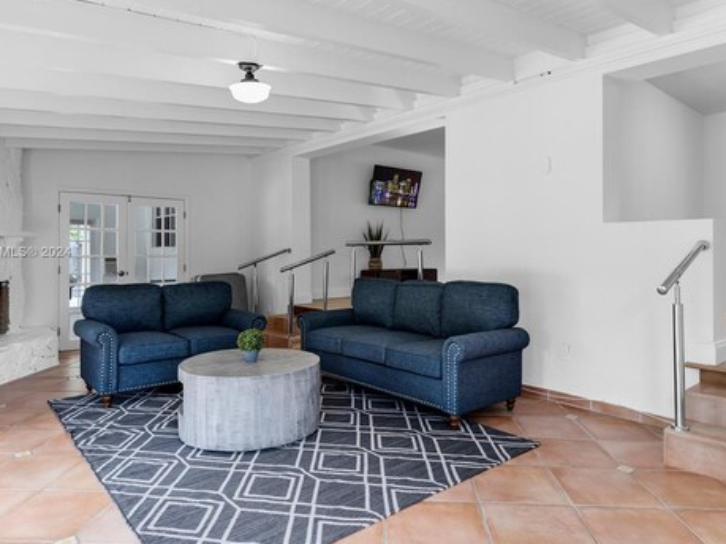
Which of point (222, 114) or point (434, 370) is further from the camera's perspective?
point (222, 114)

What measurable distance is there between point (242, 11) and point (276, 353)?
232 centimetres

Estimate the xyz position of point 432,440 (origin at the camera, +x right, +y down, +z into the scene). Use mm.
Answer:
(446, 1072, 3488)

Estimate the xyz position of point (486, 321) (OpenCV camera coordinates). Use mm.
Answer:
(915, 366, 4004)

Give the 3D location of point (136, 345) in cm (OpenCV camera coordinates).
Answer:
(-181, 59, 441)

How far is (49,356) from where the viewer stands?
5.73 metres

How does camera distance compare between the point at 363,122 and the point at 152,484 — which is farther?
the point at 363,122

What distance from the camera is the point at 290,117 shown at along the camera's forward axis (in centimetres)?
560

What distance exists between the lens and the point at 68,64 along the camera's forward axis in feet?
11.8

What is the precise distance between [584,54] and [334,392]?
3308mm

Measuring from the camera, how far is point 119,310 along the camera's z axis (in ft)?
16.2

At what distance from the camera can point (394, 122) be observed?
18.2 feet

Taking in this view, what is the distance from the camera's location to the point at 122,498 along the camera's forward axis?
2.75 metres

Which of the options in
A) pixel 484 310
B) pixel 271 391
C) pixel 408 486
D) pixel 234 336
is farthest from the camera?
pixel 234 336

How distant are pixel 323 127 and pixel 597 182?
9.97 feet

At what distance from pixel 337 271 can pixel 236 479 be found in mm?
5071

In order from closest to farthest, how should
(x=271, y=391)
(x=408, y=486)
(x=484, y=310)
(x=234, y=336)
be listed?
(x=408, y=486), (x=271, y=391), (x=484, y=310), (x=234, y=336)

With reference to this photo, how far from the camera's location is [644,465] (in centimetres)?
309

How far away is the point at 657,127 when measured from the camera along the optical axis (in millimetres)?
5198

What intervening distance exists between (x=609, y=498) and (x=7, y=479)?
10.4 ft

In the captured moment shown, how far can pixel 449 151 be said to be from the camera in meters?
5.03

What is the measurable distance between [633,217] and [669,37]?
1.87 metres
